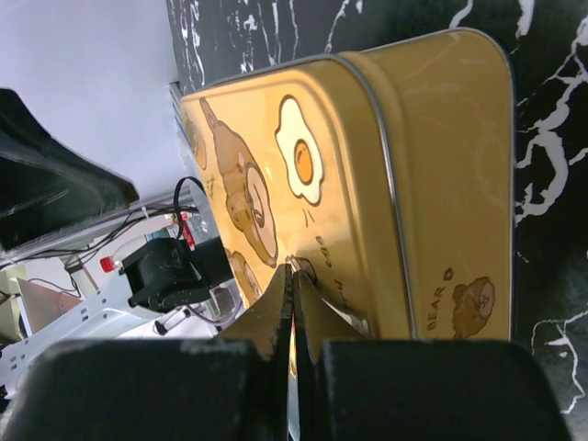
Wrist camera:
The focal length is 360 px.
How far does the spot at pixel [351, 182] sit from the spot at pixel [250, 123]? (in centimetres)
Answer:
They're about 6.0 centimetres apart.
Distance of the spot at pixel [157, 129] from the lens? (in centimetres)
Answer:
Close to 65.7 centimetres.
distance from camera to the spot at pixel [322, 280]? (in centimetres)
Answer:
12.7 centimetres or so.
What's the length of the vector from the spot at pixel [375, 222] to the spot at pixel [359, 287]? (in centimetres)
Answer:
Straight line: 2.1 centimetres.
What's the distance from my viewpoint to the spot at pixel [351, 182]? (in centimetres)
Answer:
It's roughly 8.8 centimetres from the lens.
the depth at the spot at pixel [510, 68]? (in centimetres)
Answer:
Maybe 10.5 centimetres.
